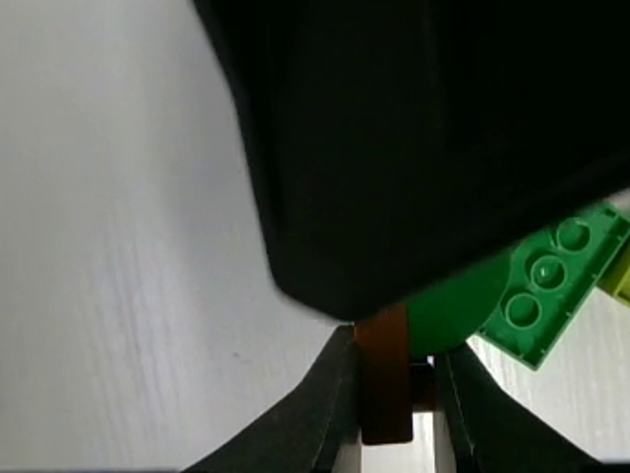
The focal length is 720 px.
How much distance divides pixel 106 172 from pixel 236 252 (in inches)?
2.06

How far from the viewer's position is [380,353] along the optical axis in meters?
0.126

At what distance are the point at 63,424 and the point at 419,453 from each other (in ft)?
0.428

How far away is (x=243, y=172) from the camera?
0.257m

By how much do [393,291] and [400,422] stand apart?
0.206 ft

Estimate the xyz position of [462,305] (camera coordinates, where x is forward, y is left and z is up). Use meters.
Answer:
(0.125, -0.026, -0.012)

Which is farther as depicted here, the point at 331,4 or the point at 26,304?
the point at 26,304

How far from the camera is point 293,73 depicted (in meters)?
0.064

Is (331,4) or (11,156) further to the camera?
(11,156)

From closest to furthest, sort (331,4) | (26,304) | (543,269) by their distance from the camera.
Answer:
(331,4) → (543,269) → (26,304)

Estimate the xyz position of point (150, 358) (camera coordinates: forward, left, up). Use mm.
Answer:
(268, 58, -44)

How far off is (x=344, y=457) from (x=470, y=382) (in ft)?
0.091

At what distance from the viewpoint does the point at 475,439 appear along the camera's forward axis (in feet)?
0.281

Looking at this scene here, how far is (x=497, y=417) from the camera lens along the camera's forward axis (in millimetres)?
94

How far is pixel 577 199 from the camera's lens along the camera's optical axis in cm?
5.1

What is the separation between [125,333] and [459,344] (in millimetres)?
169

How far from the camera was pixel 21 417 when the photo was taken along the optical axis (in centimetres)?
27.4

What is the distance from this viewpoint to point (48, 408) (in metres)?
0.273

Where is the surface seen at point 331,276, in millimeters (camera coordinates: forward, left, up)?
(75, -2, -4)

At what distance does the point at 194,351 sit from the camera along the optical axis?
0.267m

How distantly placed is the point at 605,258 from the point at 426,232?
0.201 m

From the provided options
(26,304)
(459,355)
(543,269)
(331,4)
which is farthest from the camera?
(26,304)

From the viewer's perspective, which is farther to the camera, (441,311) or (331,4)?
(441,311)
